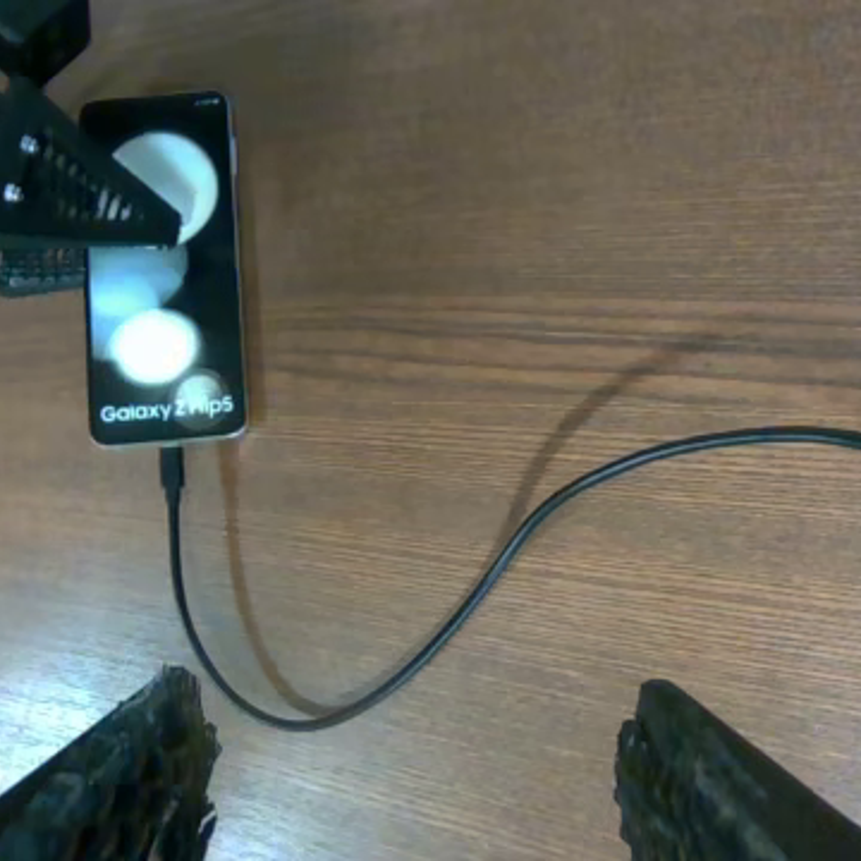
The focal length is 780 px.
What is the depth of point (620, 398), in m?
0.288
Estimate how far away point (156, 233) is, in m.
0.329
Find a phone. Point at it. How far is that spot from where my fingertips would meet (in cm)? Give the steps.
Where the fingertips would meet: at (421, 713), depth ≈ 9.5 cm
Phone: at (161, 290), depth ≈ 36.4 cm
Ahead = object depth - fingertip depth = 36.4 - 9.5 = 26.9 cm
Right of the fingertips ≈ -12.3 cm
Down from the fingertips ≈ -9.9 cm
Distance = sqrt(ahead^2 + right^2 + down^2) = sqrt(26.9^2 + (-12.3)^2 + (-9.9)^2) = 31.2 cm
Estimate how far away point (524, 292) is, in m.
0.306
